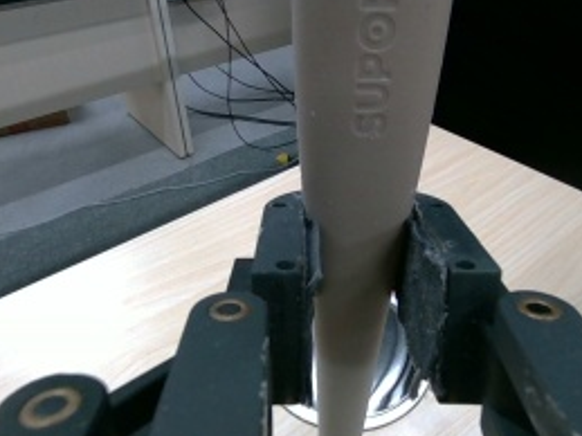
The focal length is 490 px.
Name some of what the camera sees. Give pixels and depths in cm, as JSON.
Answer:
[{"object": "handle", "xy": [360, 153], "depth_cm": 8.4}]

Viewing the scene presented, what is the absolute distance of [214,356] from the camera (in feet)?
0.206

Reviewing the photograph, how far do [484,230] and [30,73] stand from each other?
4.583 ft

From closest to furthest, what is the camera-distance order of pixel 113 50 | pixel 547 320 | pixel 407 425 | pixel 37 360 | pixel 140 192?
pixel 547 320 → pixel 407 425 → pixel 37 360 → pixel 113 50 → pixel 140 192

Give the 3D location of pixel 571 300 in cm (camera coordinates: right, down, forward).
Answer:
(26.8, 7.8, 45.3)

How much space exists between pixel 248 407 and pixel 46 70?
164.0 centimetres

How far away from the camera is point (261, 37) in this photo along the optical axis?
182.8 centimetres

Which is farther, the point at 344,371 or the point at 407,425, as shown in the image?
the point at 407,425

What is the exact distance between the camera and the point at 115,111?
7.464 feet

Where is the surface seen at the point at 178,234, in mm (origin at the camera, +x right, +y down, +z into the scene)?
(-127, 19, 560)

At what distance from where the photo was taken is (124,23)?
1.522 meters

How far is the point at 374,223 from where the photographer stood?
0.093 m

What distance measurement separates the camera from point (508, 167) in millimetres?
631

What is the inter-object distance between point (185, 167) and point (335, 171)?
183.7cm

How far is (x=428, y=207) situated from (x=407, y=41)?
0.039 meters

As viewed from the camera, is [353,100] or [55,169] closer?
[353,100]

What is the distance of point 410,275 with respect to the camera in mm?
96

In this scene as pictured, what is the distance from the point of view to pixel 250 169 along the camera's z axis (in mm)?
1839
